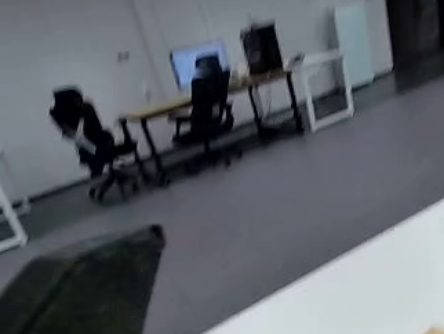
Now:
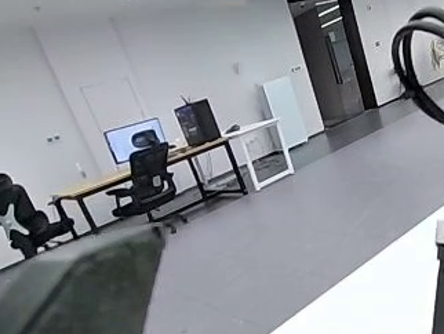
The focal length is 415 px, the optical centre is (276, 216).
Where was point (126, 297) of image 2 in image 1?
on the gripper
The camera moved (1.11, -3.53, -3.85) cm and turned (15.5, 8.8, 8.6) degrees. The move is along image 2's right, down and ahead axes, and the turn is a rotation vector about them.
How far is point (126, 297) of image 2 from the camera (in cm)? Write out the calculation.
Match in image 1: it moves with the camera, so can't triangulate
Depth ≈ 8.0 cm
